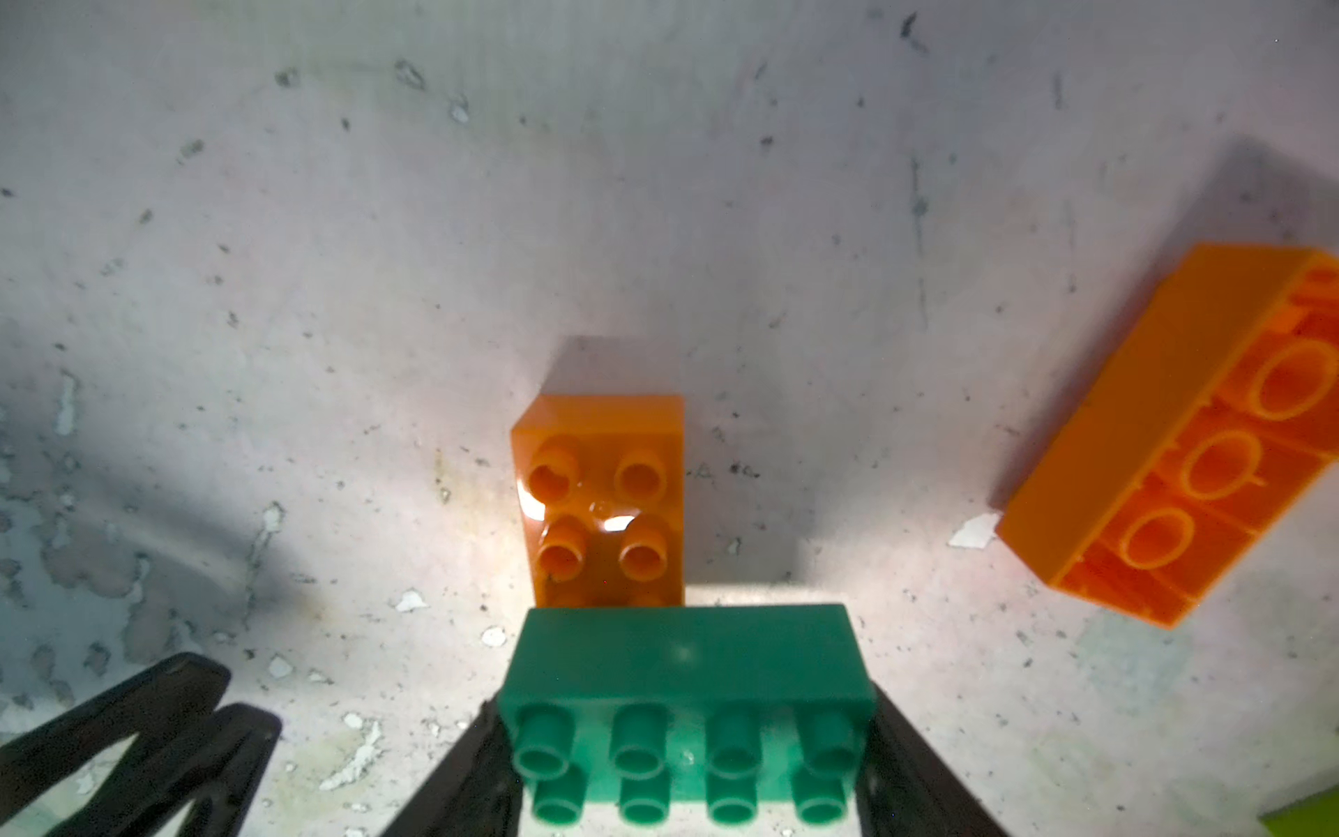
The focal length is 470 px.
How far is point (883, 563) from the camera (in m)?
0.123
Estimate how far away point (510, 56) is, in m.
0.082
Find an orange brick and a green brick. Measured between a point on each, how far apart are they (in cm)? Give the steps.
Orange brick: pixel (597, 448), depth: about 8.4 cm
Green brick: pixel (625, 684), depth: about 7.6 cm
Offset in the image plane: about 3.6 cm
Depth offset = 8.4 - 7.6 = 0.8 cm
Straight-line distance = sqrt(offset in the image plane^2 + depth offset^2) = sqrt(3.6^2 + 0.8^2) = 3.7 cm
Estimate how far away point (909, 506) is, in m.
0.116
